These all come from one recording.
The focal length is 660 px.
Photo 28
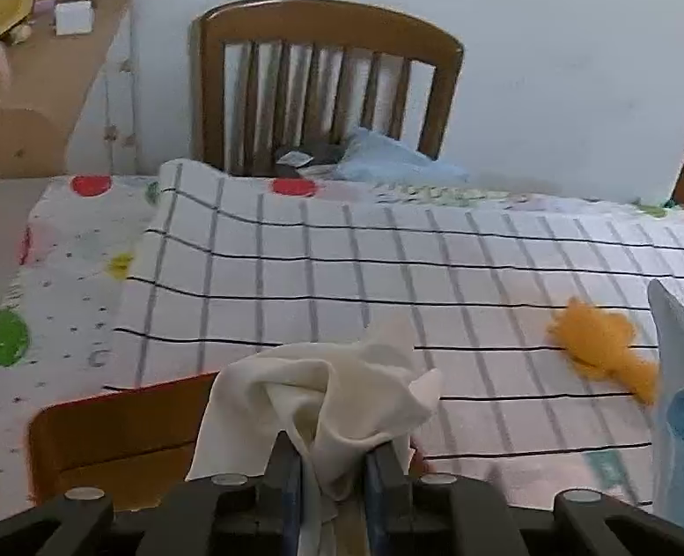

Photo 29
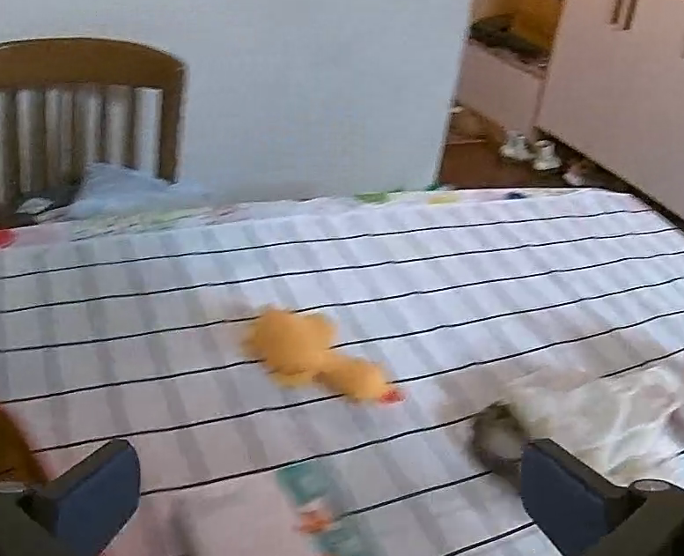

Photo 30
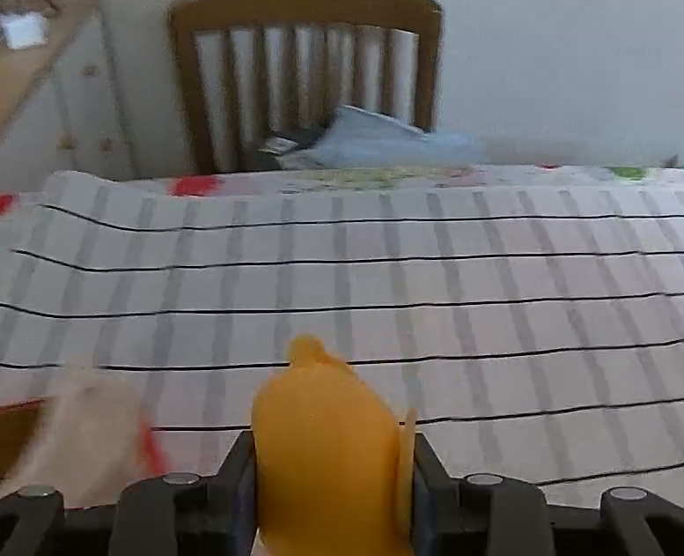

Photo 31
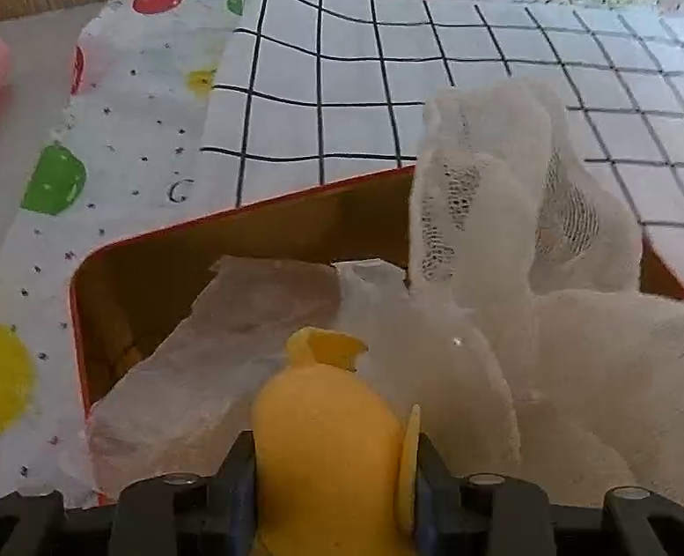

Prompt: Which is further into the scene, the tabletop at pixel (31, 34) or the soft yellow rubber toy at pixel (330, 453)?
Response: tabletop

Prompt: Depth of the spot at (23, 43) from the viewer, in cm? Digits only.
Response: 42.2

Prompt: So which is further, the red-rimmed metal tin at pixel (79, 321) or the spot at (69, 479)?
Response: spot at (69, 479)

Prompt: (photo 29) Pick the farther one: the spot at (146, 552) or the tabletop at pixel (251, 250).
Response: tabletop at pixel (251, 250)

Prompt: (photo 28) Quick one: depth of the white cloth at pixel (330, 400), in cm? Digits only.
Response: 13.8

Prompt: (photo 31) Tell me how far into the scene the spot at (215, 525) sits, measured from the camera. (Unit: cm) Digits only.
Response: 9.3

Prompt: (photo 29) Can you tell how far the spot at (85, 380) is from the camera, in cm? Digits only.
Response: 42.6

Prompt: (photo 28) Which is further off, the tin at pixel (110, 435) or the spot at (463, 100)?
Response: spot at (463, 100)

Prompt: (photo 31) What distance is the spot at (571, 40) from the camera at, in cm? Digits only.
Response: 41.9

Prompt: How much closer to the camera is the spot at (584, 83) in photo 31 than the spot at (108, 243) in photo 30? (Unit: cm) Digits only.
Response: 11.0

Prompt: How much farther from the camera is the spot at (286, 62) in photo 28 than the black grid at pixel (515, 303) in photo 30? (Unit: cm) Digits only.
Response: 71.5

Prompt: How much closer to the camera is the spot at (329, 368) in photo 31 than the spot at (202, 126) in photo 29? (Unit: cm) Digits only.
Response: 115.2

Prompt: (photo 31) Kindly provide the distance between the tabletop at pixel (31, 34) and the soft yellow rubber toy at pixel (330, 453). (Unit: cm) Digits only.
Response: 43.8

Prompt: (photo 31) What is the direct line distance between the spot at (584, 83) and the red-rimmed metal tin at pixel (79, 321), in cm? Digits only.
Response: 33.2

